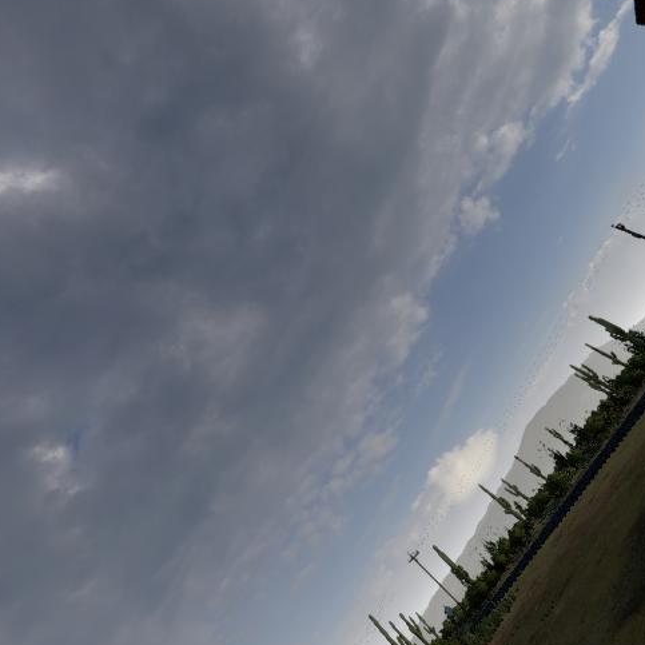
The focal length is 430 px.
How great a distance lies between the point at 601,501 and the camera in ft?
62.1

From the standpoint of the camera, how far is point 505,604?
23.4m

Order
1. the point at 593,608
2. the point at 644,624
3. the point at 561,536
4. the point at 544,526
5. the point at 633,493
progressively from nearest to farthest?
the point at 644,624 < the point at 593,608 < the point at 633,493 < the point at 561,536 < the point at 544,526

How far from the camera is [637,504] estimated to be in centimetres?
1326

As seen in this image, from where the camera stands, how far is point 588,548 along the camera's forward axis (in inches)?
624

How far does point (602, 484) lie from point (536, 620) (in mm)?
8473

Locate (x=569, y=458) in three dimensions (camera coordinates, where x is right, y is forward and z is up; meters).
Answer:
(26.60, 45.02, -14.48)

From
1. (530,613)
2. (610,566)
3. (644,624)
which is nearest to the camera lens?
(644,624)

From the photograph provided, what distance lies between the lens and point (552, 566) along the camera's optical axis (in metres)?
20.1

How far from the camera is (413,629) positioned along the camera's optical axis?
219 ft

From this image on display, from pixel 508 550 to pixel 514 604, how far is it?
31.2 meters

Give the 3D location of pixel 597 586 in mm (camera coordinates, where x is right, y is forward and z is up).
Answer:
(7729, 11745, -7360)

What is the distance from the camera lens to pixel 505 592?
2965 centimetres

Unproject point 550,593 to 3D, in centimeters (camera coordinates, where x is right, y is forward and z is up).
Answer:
(913, 1674, -1072)

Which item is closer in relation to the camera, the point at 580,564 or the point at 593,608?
the point at 593,608

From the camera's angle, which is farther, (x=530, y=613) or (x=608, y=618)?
(x=530, y=613)

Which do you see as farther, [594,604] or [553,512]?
[553,512]

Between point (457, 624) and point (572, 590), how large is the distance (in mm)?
50677

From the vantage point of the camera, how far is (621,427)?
29.1 meters

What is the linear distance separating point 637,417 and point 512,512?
202 ft

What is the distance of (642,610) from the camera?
785 centimetres

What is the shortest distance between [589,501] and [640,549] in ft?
44.4

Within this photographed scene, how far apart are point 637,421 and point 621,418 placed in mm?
11474
